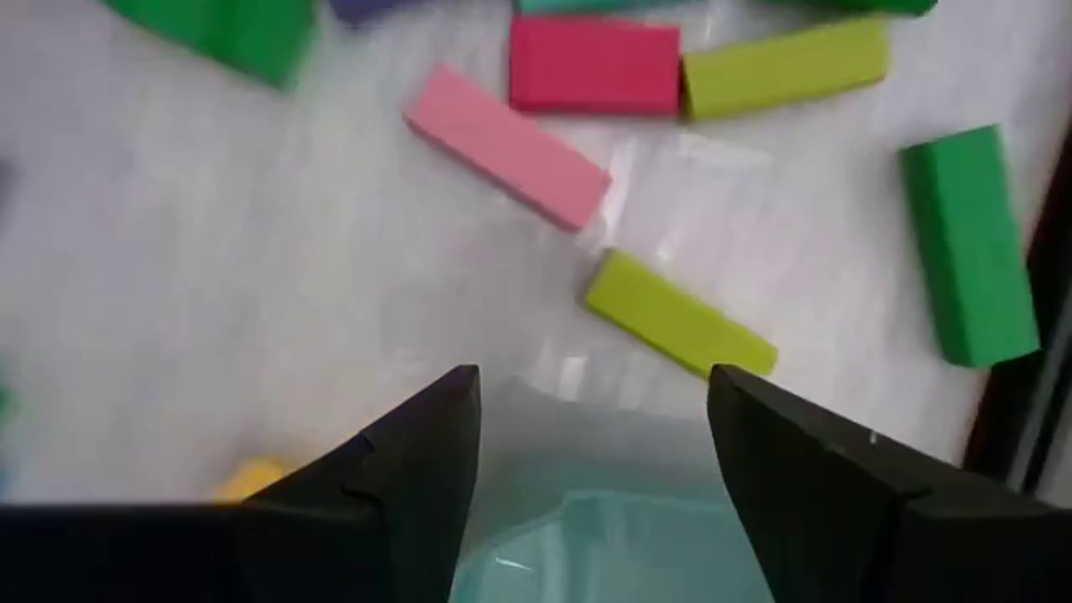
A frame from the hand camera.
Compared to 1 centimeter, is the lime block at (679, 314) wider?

Yes.

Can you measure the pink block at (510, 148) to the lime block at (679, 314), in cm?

8.6

